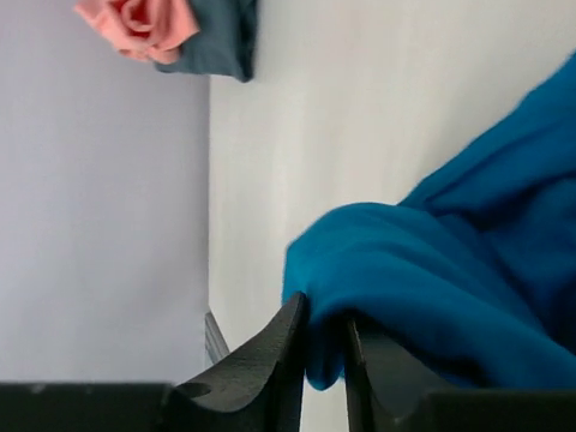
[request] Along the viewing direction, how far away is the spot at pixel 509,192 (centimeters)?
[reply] 17.1 centimetres, roughly.
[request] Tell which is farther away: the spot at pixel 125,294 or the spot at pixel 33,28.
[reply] The spot at pixel 125,294 is further away.
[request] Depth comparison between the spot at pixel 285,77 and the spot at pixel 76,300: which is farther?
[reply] Looks like the spot at pixel 76,300.
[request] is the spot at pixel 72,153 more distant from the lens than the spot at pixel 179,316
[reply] No.
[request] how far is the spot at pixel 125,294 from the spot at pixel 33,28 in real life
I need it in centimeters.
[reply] They're about 41.2 centimetres apart.
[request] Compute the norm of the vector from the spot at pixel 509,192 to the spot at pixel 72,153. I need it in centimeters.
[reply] My estimate is 67.3 centimetres.
